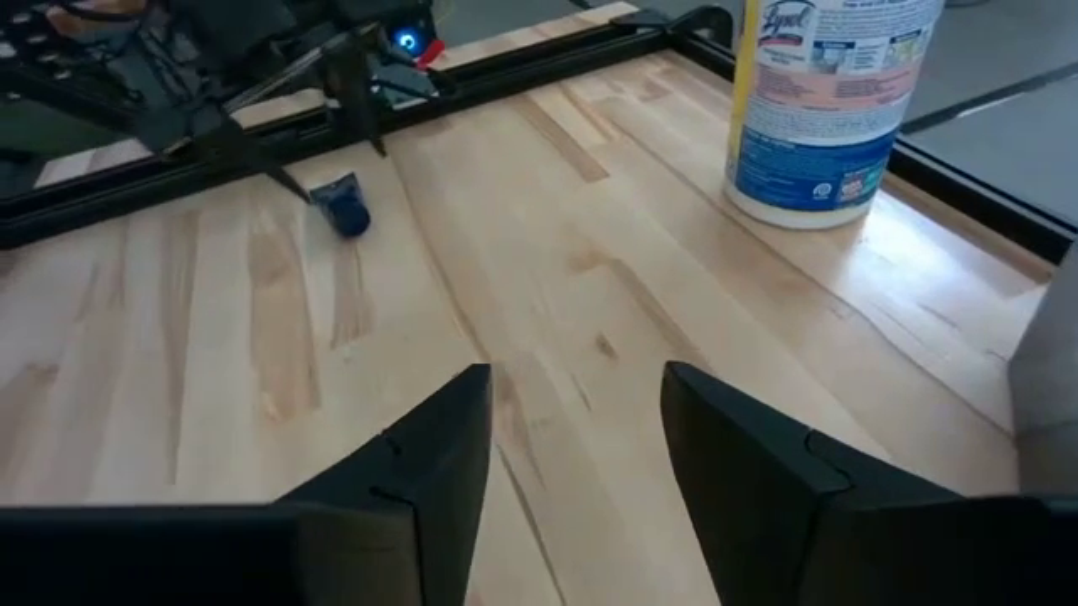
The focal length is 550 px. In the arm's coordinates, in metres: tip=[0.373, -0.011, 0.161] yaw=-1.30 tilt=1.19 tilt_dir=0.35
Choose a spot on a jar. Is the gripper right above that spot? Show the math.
Jar: at (822, 103)
Going straight down, the gripper lands: below the picture
Offset right in the picture: about 0.147 m
Offset up in the picture: about 0.249 m
Picture right, in the arm's axes = (cos(yaw), sin(yaw)) = (cos(-1.30), sin(-1.30)) = (0.267, -0.964)
Picture up, in the arm's axes = (-sin(yaw), cos(yaw)) = (0.964, 0.267)
Move = offset right * picture right + offset up * picture up = 0.147 * (0.267, -0.964) + 0.249 * (0.964, 0.267) = (0.279, -0.075) m
Target = tip + move = (0.373, -0.011) + (0.279, -0.075) = (0.652, -0.086) m
Distance to move = sqrt(0.279^2 + (-0.075)^2) = 0.289 m
Lined up (within 0.02 m)? 0.289 >= 0.02, so no
